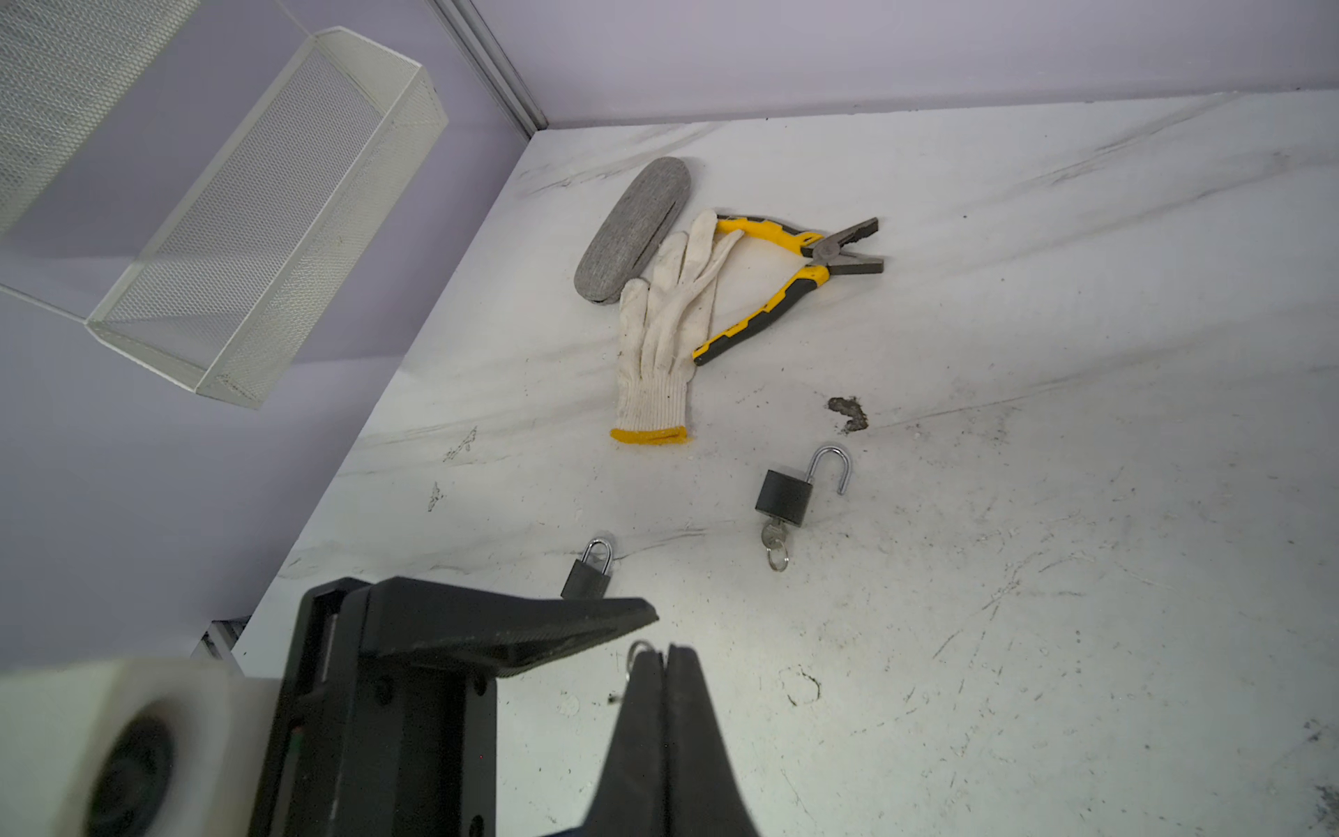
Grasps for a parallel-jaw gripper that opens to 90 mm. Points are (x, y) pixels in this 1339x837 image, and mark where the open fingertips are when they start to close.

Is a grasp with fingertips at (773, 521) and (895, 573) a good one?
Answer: No

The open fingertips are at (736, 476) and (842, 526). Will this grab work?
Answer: Yes

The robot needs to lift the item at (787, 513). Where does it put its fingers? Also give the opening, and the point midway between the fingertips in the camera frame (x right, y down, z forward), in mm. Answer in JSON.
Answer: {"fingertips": [[746, 502], [822, 527]], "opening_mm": 54, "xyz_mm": [83, 70, 324]}

